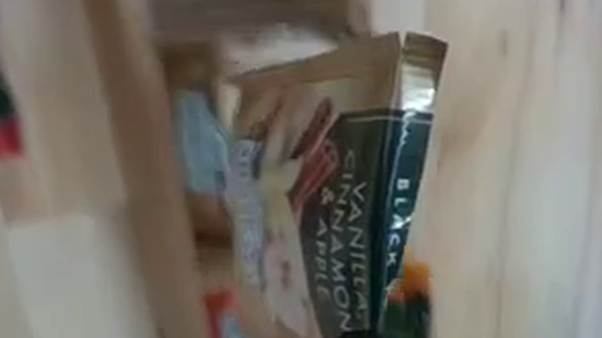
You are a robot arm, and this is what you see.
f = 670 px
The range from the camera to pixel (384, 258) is four inches.
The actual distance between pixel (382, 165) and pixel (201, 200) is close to five inches.
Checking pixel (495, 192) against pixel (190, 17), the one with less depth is pixel (190, 17).
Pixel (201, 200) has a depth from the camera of eight inches.
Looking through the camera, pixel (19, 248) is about nine inches away.
